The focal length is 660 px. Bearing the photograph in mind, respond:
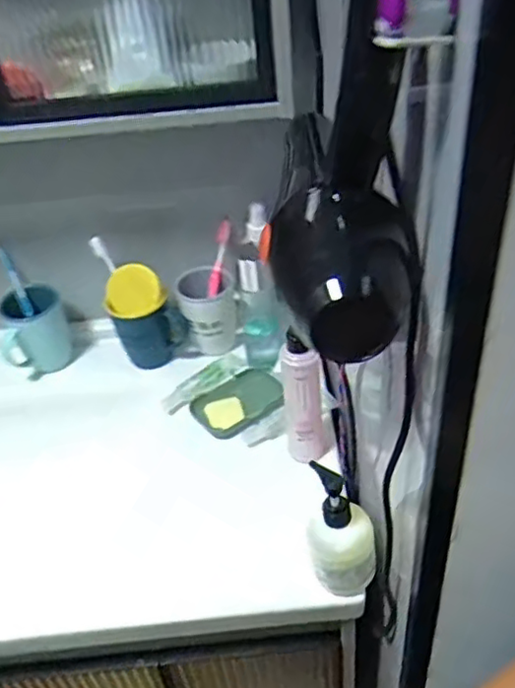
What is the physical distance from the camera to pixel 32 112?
76.2 cm

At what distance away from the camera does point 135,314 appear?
0.905 meters

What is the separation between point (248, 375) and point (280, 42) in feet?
1.379

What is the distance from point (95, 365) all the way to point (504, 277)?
0.701 metres

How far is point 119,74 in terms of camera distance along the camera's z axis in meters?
0.743

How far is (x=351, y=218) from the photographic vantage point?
0.389 meters

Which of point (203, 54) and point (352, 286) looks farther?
point (203, 54)

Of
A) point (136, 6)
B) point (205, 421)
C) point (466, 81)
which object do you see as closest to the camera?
point (466, 81)

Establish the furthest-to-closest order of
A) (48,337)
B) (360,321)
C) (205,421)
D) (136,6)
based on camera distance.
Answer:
(48,337) → (205,421) → (136,6) → (360,321)

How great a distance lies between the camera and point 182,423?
0.890m

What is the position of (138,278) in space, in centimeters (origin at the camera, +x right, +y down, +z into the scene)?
(-16.4, -8.9, 92.1)

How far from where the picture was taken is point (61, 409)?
3.307 ft

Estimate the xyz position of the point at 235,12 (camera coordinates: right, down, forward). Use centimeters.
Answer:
(-2.2, -34.6, 71.3)

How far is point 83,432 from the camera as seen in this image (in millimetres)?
1017

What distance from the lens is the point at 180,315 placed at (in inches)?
37.59

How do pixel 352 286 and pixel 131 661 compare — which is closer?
pixel 352 286

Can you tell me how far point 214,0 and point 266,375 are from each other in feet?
1.494

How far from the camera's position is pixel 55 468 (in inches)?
40.20

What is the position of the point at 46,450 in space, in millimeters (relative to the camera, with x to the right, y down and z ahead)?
(-324, 166, 1017)

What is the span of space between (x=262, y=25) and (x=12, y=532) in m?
0.792

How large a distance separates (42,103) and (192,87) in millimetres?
166

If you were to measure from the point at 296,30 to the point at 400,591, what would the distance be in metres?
0.584
